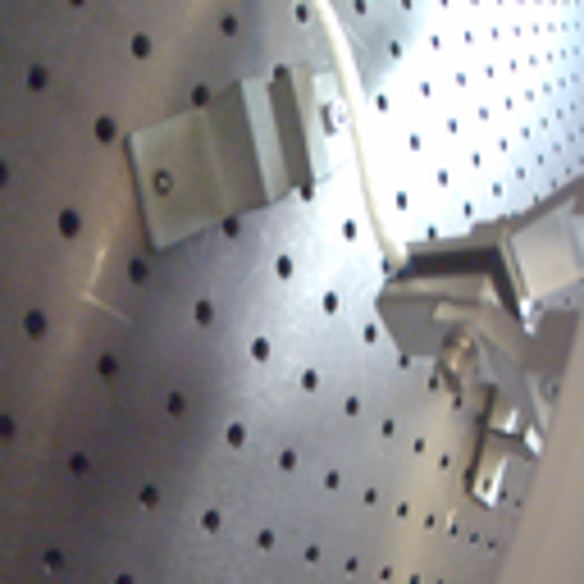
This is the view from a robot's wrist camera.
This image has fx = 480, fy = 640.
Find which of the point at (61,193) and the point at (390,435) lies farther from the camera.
the point at (390,435)

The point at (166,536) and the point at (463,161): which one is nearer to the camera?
the point at (166,536)

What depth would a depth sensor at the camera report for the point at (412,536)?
approx. 224 millimetres

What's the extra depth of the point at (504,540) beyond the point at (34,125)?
approx. 162 millimetres

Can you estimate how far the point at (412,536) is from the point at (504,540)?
approx. 105 millimetres

